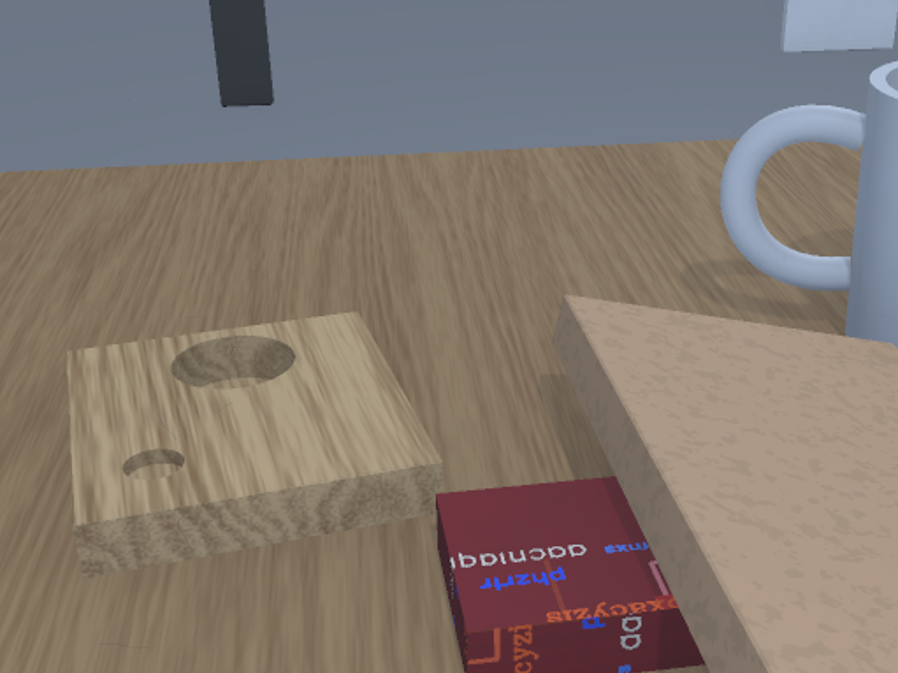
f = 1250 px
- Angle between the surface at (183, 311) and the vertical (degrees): 90°
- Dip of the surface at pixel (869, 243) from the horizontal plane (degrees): 88°
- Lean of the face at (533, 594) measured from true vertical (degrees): 90°
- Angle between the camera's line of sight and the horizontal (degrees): 25°
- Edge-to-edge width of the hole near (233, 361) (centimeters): 3 cm
